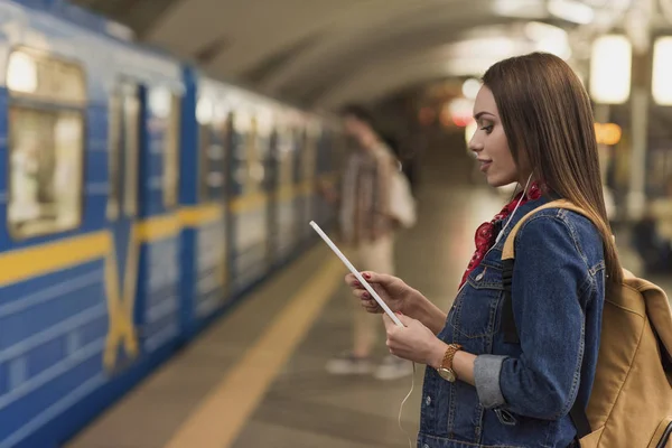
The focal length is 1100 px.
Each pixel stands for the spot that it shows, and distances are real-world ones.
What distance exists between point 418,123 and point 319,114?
29.4 metres

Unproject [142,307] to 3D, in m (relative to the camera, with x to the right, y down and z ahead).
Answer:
(-1.16, 0.50, 6.63)

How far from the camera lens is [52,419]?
16.1 feet

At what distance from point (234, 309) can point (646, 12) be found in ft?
19.6

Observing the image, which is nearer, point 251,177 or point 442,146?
point 251,177

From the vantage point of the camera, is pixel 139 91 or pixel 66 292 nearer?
pixel 66 292

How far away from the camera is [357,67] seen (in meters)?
28.3

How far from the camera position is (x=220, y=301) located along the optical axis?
9648mm

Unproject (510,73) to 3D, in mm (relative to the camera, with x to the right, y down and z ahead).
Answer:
(325, -281, 2062)

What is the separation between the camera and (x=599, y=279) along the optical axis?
6.48 feet

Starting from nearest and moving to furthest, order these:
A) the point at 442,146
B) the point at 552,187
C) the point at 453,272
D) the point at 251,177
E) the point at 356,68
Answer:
the point at 552,187 → the point at 251,177 → the point at 453,272 → the point at 356,68 → the point at 442,146

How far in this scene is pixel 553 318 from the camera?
1.89 m

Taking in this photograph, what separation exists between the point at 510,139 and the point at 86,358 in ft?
12.5

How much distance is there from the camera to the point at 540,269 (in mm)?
1904

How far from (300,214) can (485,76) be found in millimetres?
13522

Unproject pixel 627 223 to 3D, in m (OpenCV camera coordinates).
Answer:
(4.31, -0.01, 16.30)

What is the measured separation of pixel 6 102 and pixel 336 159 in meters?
17.3

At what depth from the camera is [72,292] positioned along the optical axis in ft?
16.8

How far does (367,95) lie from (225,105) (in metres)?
27.4

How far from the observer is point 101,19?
5.72 m

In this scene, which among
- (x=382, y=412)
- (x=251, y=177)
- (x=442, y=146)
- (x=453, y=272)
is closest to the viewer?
(x=382, y=412)

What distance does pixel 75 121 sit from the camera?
514 centimetres

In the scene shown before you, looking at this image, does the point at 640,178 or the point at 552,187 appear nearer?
the point at 552,187
